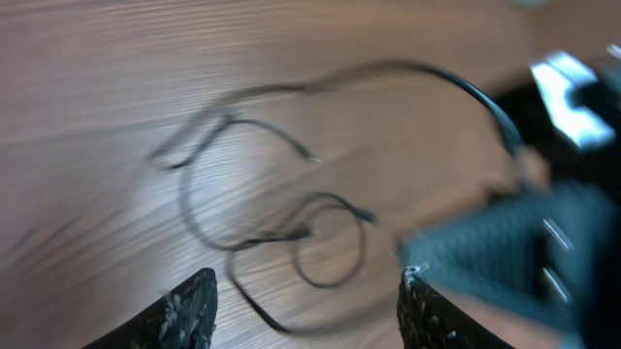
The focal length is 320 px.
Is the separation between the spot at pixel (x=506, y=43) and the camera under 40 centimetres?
No.
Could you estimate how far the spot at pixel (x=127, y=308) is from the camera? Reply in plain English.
Maybe 34.2 centimetres.
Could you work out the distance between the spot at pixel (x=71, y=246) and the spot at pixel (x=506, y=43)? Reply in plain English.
roughly 91.6 centimetres
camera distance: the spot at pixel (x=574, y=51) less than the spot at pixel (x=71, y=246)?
No.
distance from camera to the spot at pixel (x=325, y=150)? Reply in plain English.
About 48.2 centimetres from the camera.
